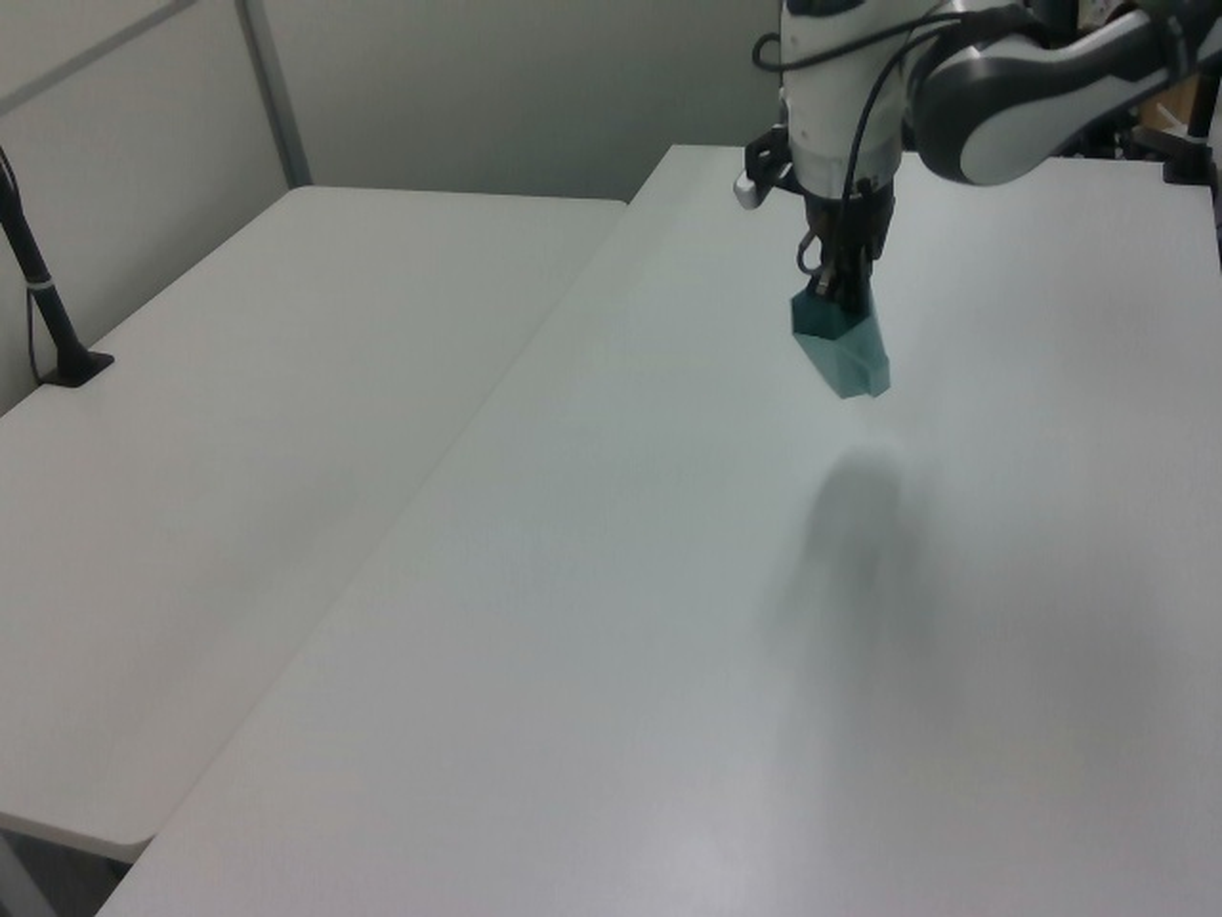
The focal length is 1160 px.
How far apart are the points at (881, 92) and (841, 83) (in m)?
0.037
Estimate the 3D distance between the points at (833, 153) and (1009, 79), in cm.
15.9
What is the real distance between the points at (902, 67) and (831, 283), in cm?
21.6
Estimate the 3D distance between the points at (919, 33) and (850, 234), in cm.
18.7
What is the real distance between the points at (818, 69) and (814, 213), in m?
0.160
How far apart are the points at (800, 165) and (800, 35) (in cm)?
12.6
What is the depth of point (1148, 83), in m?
0.785
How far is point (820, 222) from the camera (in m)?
0.986
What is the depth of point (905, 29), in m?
0.842
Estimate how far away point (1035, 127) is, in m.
0.786
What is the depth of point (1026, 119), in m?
0.781
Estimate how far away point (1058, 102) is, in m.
0.780
